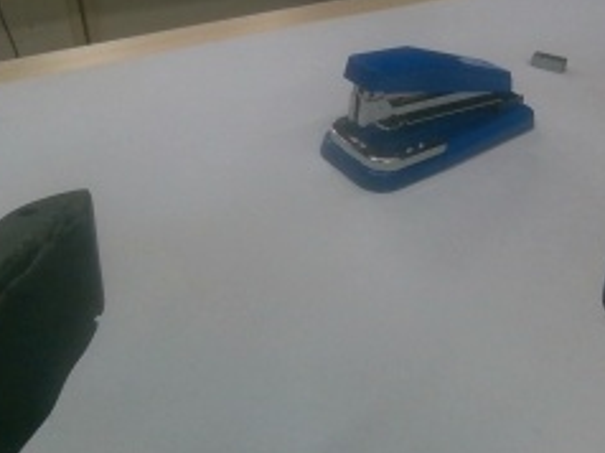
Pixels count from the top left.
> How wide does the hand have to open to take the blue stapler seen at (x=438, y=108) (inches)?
approx. 2.8 in
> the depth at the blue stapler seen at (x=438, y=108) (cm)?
approx. 30.8 cm
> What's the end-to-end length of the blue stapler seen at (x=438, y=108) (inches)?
approx. 4.4 in
